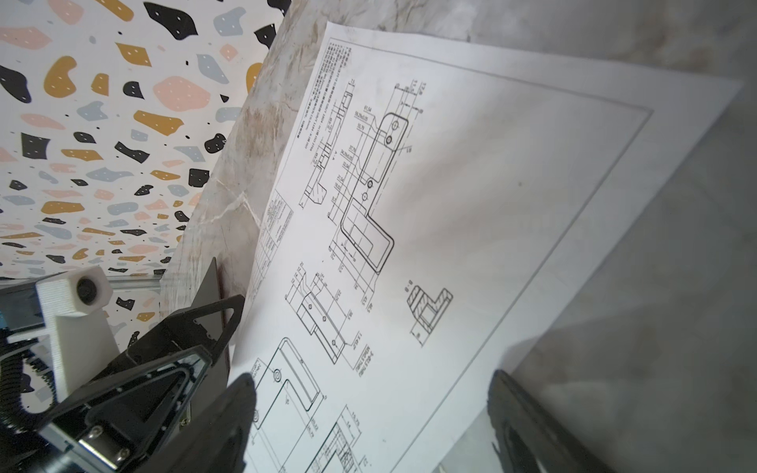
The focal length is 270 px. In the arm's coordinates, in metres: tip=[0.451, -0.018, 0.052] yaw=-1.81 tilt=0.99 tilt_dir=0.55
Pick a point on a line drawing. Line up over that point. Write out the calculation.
Line drawing: at (427, 308)
Spot straight below the gripper: (426, 364)
Error right in the picture: about 0.003 m
Error up in the picture: about 0.022 m
Picture right, in the arm's axes = (cos(yaw), sin(yaw)) = (cos(-1.81), sin(-1.81)) = (-0.237, -0.972)
Picture up, in the arm's axes = (-sin(yaw), cos(yaw)) = (0.972, -0.237)
Move = error right * picture right + error up * picture up = 0.003 * (-0.237, -0.972) + 0.022 * (0.972, -0.237) = (0.021, -0.008) m
Target = tip + move = (0.451, -0.018) + (0.021, -0.008) = (0.472, -0.026) m
Distance to move = sqrt(0.021^2 + (-0.008)^2) = 0.022 m
Already lined up (within 0.02 m)? 0.022 >= 0.02, so no
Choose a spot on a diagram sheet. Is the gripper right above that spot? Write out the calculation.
Diagram sheet: at (474, 166)
Spot straight below the gripper: (426, 364)
Error right in the picture: about 0.029 m
Error up in the picture: about 0.076 m
Picture right, in the arm's axes = (cos(yaw), sin(yaw)) = (cos(-1.81), sin(-1.81)) = (-0.237, -0.972)
Picture up, in the arm's axes = (-sin(yaw), cos(yaw)) = (0.972, -0.237)
Move = error right * picture right + error up * picture up = 0.029 * (-0.237, -0.972) + 0.076 * (0.972, -0.237) = (0.067, -0.046) m
Target = tip + move = (0.451, -0.018) + (0.067, -0.046) = (0.518, -0.064) m
Distance to move = sqrt(0.067^2 + (-0.046)^2) = 0.081 m
Lined up (within 0.02 m)? 0.081 >= 0.02, so no
